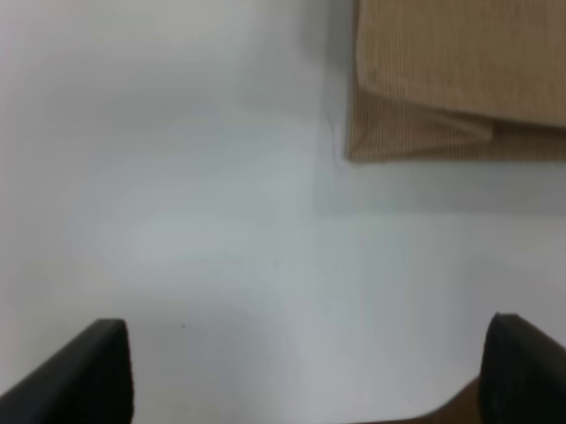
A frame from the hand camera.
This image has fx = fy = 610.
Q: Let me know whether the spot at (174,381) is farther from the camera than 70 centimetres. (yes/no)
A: no
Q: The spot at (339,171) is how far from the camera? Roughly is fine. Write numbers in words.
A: thirty-four centimetres
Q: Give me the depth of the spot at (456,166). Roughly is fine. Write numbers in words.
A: thirty-four centimetres
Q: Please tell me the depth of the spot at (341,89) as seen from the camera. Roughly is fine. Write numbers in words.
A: thirty-six centimetres
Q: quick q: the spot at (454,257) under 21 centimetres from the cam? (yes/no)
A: no
